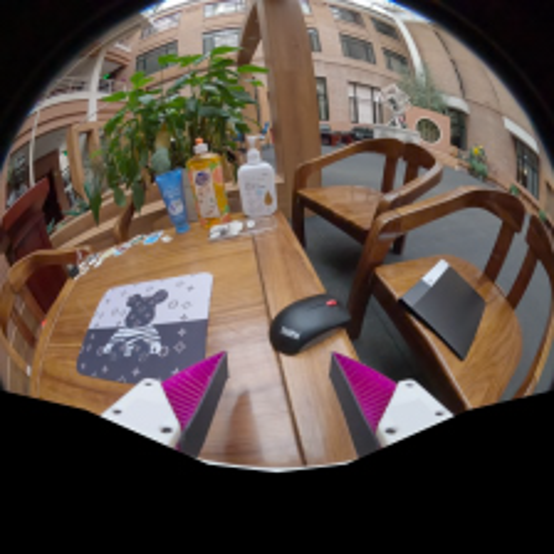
> Estimate the physical length of the mouse from the picture.
A. 9 centimetres B. 17 centimetres
A.
> Distance, the mouse at (305, 322) to the potted plant at (154, 124)?
A. 90 centimetres B. 148 centimetres
A.
> Estimate the mouse's real width, not how big it looks in the image.
A. 8 centimetres B. 5 centimetres
B.
> Find the distance between the mouse and the camera.
A. 101 centimetres B. 210 centimetres C. 49 centimetres D. 23 centimetres
D.
